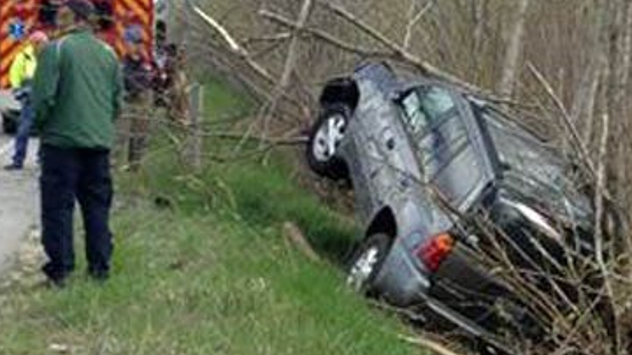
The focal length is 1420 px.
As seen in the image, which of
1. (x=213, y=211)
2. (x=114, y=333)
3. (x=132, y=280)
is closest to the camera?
(x=114, y=333)

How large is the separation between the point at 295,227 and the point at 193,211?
93 cm

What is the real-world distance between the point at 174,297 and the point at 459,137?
312 centimetres

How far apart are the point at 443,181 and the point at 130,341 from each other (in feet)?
12.7

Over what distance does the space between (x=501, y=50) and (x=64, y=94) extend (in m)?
6.15

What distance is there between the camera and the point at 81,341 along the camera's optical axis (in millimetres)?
7173

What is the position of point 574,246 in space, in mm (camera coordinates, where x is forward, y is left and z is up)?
(9592, -1761, -471)

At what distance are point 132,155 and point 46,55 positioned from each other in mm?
6734

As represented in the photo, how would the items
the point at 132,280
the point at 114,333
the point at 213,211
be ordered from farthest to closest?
the point at 213,211 → the point at 132,280 → the point at 114,333

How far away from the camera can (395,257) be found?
10.1m

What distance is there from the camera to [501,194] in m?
9.61

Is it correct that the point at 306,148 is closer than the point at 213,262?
No

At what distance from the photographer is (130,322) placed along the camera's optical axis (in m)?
7.42

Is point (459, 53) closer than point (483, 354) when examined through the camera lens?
No

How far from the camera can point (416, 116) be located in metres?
11.3

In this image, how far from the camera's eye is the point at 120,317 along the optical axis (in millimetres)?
7608

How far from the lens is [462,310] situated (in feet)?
32.0

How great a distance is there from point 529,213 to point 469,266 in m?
0.54

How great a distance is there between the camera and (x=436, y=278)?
380 inches

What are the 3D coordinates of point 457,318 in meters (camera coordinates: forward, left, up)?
(9.68, -0.97, -0.97)

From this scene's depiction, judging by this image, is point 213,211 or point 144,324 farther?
point 213,211

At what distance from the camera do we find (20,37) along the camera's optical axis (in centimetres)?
1948

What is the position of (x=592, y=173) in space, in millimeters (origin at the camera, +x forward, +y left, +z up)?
(9786, -1919, 31)
